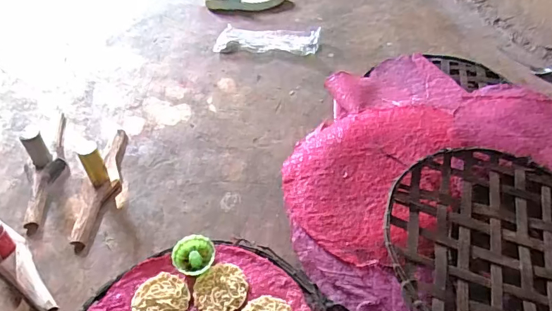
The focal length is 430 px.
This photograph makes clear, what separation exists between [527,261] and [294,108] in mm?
526

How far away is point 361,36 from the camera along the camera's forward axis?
1.13 meters

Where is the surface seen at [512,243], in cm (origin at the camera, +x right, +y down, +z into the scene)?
(35.6, 13.3, 64.9)

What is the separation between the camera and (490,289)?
1.993 feet

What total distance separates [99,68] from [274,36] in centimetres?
45.0

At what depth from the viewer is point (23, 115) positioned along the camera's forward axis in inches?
37.78

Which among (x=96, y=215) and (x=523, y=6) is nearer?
(x=96, y=215)

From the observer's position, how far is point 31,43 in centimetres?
119.2

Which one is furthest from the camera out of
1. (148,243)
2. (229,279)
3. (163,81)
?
(163,81)

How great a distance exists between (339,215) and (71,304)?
1.429 feet

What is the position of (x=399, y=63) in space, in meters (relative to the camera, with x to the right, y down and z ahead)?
(0.292, -0.218, 1.021)

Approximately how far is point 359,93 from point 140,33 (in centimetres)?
66.0

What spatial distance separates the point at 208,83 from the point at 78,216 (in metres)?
0.43

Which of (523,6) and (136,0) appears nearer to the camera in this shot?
(523,6)

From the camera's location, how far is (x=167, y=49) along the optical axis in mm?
1130

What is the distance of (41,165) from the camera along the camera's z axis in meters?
0.81

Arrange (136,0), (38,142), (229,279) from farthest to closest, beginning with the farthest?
1. (136,0)
2. (38,142)
3. (229,279)

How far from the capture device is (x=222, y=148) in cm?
86.7

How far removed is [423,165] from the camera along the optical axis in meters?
0.71

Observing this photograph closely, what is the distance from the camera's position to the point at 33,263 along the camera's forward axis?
694 mm

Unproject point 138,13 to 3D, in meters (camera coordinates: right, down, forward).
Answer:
(-0.413, -0.427, 1.295)

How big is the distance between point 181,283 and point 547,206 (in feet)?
1.91
